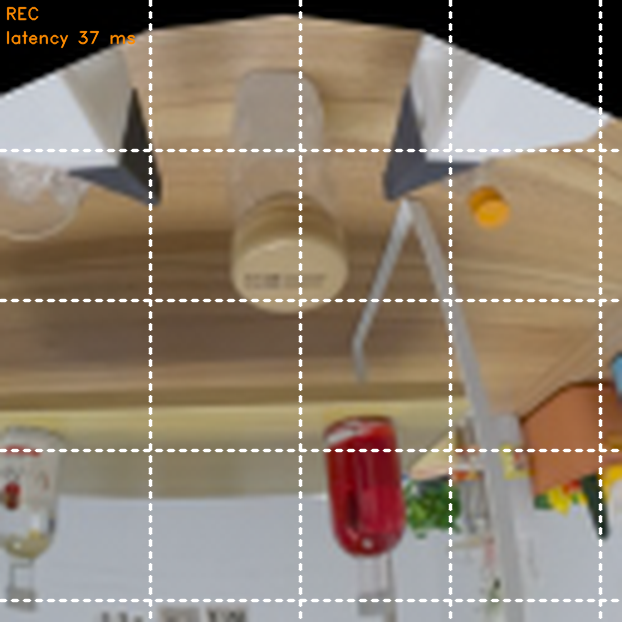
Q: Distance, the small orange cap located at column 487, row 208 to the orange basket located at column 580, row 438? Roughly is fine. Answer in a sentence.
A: The distance separating the small orange cap located at column 487, row 208 and the orange basket located at column 580, row 438 is roughly 54 centimetres.
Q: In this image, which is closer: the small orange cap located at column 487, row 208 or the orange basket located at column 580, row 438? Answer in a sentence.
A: Of the small orange cap located at column 487, row 208 and the orange basket located at column 580, row 438, the shallower in depth is the small orange cap.
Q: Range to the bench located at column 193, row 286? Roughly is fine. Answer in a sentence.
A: Looking through the camera, the bench located at column 193, row 286 is about 36 centimetres away.
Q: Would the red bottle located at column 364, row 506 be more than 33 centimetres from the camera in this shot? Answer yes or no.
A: No
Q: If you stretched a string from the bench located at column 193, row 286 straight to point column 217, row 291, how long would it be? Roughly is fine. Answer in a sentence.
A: Taking depth into account, the bench located at column 193, row 286 and point column 217, row 291 are 2 centimetres apart.
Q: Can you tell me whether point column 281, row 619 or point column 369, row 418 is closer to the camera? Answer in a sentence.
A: Between point column 281, row 619 and point column 369, row 418, the one more in the foreground is point column 369, row 418.
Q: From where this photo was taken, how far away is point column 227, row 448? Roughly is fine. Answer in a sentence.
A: The range from the camera to point column 227, row 448 is 24 centimetres.
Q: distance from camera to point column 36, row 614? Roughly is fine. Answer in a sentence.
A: Relative to the camera, point column 36, row 614 sits at a depth of 133 centimetres.
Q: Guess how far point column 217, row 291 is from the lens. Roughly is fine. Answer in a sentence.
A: Point column 217, row 291 sits 37 centimetres from the camera.
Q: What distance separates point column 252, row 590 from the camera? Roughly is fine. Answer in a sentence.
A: Point column 252, row 590 appears at a camera distance of 160 centimetres.
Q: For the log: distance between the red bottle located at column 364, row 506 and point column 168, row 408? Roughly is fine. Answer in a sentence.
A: From the red bottle located at column 364, row 506 to point column 168, row 408 it is 10 centimetres.
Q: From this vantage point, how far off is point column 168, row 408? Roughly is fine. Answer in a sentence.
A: Point column 168, row 408 appears at a camera distance of 18 centimetres.
